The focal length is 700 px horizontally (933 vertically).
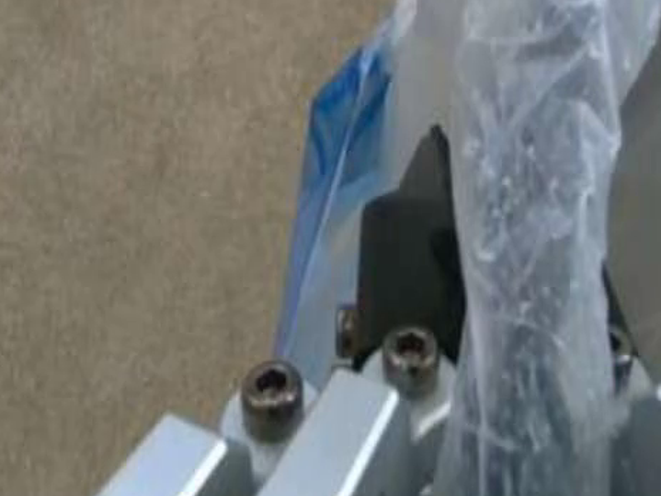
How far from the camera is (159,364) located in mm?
410

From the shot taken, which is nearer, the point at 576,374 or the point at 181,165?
the point at 576,374

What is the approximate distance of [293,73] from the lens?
476 millimetres

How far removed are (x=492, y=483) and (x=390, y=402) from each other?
0.70 inches

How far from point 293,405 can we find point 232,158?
36.4 centimetres

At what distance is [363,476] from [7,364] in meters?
0.366

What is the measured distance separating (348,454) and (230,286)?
352 millimetres

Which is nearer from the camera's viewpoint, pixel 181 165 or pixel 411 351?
pixel 411 351

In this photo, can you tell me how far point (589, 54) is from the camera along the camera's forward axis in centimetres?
9.0

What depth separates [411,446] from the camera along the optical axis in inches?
3.80

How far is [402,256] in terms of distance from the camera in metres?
0.119

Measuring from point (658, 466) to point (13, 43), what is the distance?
1.489 feet

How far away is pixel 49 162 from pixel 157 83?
7.5 centimetres

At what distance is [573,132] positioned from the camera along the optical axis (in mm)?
91

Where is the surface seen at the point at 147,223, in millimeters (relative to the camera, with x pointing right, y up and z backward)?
(-109, 12, -432)

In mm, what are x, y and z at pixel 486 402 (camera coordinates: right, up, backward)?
(22, -16, -94)

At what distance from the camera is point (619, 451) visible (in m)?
0.096

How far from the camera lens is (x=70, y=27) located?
1.512 feet

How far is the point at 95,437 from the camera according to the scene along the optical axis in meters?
0.395

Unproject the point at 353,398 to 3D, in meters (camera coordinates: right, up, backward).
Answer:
(0.003, -0.014, -0.090)
